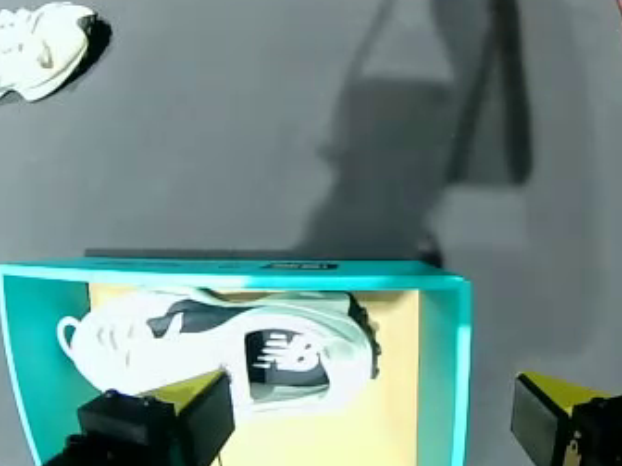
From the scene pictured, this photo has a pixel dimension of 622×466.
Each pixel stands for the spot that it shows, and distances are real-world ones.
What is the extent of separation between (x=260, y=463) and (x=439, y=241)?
298 millimetres

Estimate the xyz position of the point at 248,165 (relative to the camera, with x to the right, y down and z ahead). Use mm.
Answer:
(-61, -65, 374)

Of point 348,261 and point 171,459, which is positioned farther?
point 348,261

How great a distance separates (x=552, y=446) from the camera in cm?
6.8

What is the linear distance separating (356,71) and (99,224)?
319 mm

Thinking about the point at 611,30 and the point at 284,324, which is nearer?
the point at 284,324

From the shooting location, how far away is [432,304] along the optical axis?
29.8cm

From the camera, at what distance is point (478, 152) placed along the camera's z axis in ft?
1.150

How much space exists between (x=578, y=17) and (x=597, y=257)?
0.294 m

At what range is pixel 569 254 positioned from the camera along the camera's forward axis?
33.8cm

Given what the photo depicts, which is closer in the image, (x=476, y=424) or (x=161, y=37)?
(x=476, y=424)

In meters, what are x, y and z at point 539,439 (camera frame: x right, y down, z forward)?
(0.056, 0.054, 0.078)

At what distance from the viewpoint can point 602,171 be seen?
33.4 centimetres

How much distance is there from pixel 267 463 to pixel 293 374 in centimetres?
13.9

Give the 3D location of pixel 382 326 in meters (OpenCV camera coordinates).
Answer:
(0.065, 0.088, 0.355)

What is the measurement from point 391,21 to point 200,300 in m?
0.329

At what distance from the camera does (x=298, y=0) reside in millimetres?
373

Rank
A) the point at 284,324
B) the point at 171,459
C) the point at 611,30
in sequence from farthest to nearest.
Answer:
the point at 611,30 → the point at 284,324 → the point at 171,459

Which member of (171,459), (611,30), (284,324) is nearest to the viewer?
(171,459)

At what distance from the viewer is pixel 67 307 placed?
1.151 ft

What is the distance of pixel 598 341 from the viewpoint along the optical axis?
0.332 metres

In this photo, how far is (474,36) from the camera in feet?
1.154

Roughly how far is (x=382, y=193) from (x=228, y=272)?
17.3cm
